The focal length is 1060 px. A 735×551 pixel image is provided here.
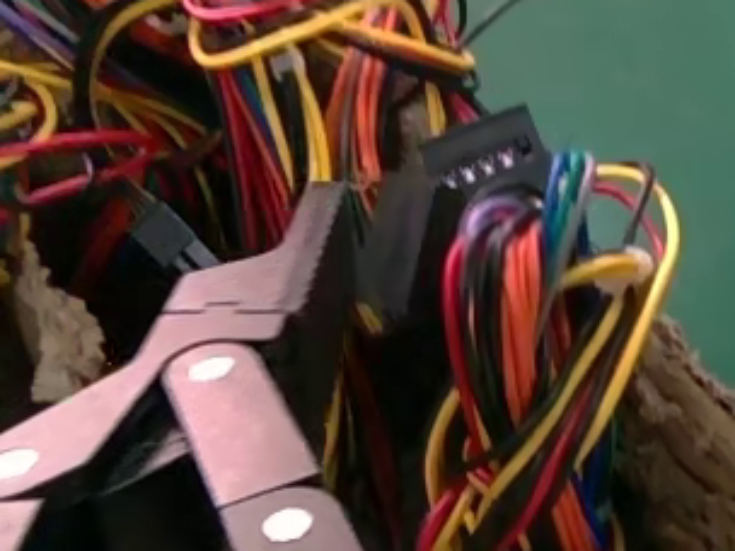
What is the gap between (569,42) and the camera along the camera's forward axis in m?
1.36

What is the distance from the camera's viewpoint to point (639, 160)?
1.24m

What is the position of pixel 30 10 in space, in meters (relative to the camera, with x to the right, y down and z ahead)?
(-0.061, -0.049, 0.202)

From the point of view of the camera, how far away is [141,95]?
0.21 metres

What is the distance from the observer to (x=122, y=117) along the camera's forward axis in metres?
0.21

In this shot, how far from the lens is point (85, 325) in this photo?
0.728ft

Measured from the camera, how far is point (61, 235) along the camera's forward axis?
220 mm

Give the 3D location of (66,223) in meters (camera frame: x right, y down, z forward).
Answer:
(-0.058, -0.011, 0.218)

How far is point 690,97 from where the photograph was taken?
1.28 meters

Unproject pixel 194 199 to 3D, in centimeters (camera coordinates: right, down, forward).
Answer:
(-3.4, -1.6, 22.1)

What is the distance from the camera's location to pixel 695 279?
45.49 inches

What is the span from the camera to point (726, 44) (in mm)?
1319
